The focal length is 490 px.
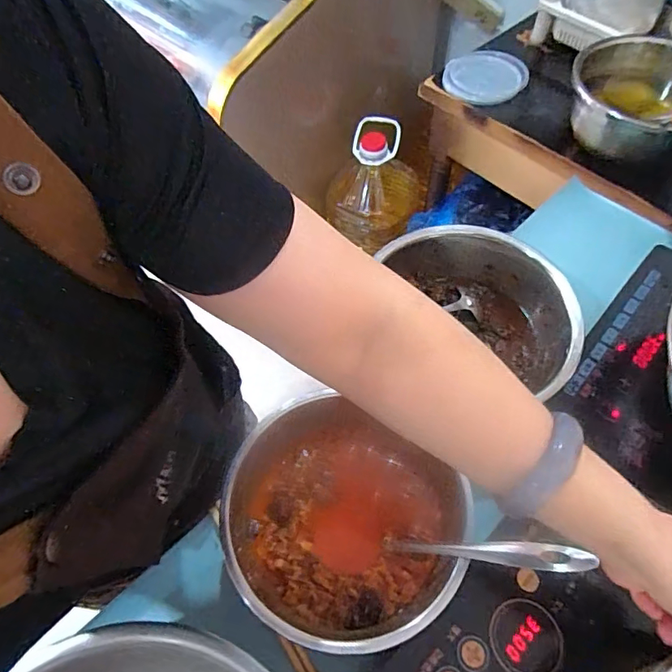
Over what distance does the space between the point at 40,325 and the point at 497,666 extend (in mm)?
436

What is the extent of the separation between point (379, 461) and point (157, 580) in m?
0.271

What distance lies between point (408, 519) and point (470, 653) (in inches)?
5.18

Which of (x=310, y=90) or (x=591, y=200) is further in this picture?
(x=310, y=90)

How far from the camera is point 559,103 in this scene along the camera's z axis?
0.936 meters

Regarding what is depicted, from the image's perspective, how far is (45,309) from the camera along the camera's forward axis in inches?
7.78

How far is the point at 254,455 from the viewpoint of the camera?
0.544 m

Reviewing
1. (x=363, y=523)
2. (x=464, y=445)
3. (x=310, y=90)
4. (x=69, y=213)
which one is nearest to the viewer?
(x=69, y=213)

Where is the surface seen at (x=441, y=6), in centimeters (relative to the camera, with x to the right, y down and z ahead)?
(30.6, -95.9, 141.2)

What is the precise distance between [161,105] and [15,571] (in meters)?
0.211

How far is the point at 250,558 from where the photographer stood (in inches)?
19.31

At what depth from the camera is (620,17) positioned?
95.2 centimetres

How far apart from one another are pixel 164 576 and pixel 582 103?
94.1 centimetres

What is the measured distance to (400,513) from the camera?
51.8 centimetres

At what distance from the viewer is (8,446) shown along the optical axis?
0.203m

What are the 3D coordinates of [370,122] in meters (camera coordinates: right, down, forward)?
(0.094, -0.585, 1.329)

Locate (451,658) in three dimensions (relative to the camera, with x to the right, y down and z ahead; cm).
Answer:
(9.8, 27.3, 41.0)

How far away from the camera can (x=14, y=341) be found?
190 millimetres

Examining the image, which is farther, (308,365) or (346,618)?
(346,618)

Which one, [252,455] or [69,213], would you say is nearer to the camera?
[69,213]

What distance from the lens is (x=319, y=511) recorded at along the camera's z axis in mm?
520

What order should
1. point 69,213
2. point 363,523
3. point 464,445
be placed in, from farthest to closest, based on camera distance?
point 363,523
point 464,445
point 69,213

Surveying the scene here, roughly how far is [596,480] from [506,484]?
0.052 m
